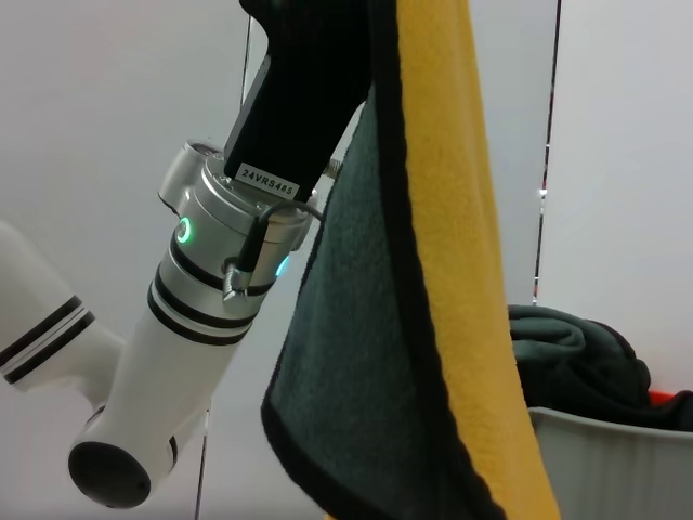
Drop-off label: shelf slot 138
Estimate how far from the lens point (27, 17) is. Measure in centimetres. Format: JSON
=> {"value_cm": 71.3}
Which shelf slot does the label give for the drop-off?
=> Slot 138
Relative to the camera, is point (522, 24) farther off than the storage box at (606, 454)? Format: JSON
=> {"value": true}
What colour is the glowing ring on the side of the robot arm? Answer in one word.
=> Green
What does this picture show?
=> It shows a robot arm beside a hanging two-coloured cloth, with a grey container of dark fabric on the right.
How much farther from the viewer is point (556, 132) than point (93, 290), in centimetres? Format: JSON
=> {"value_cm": 11.8}
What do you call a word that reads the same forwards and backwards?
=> A palindrome
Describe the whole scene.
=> A white and silver robot arm with black bands is on the left, and a yellow and dark grey cloth with black edging hangs in front of it. On the right, a grey container holds more dark cloth and something red. Plain pale panels form the background.
